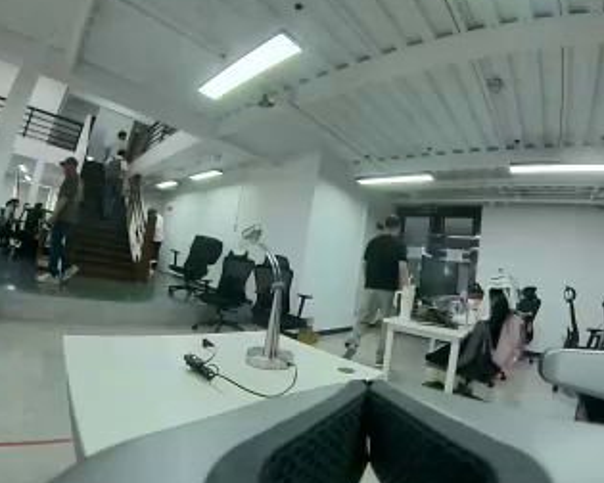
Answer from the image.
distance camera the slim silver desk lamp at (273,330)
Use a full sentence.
Seen from the camera, the slim silver desk lamp at (273,330) lies at a depth of 86.0 centimetres.

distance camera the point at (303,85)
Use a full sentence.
Seen from the camera, the point at (303,85) lies at a depth of 269.2 centimetres.

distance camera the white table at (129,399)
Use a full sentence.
Seen from the camera, the white table at (129,399) lies at a depth of 51.7 centimetres.

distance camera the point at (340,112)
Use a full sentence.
Seen from the camera, the point at (340,112) lies at a depth of 312.0 centimetres.

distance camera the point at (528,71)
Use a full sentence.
Seen from the camera, the point at (528,71) lies at a depth of 168.1 centimetres.

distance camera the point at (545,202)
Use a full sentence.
Seen from the camera, the point at (545,202) lies at a depth of 351.8 centimetres.

